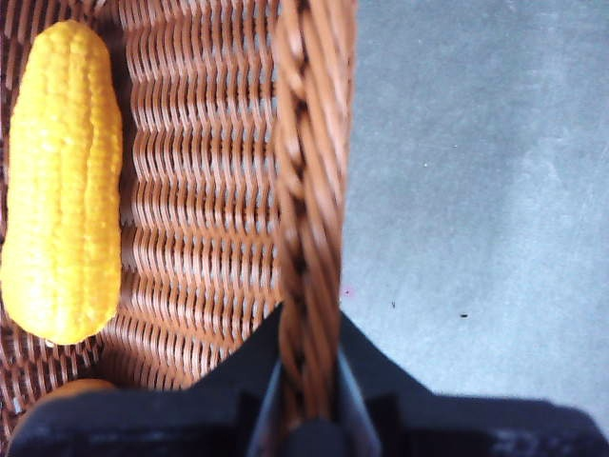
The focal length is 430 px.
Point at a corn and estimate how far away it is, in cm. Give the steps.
Position in the image: (62, 245)
Opposite edges: (60, 344), (62, 22)
Size in the image = sqrt((62 - 60)^2 + (344 - 22)^2) = 322 px
Actual size ≈ 14.6 cm
Depth = focal length * actual size / size in the image = 430 * 14.6 / 322 = 19.5 cm
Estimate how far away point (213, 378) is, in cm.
8.3
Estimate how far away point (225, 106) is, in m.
0.182
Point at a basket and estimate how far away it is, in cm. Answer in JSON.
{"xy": [233, 185], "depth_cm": 18.1}
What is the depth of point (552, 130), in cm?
31.3
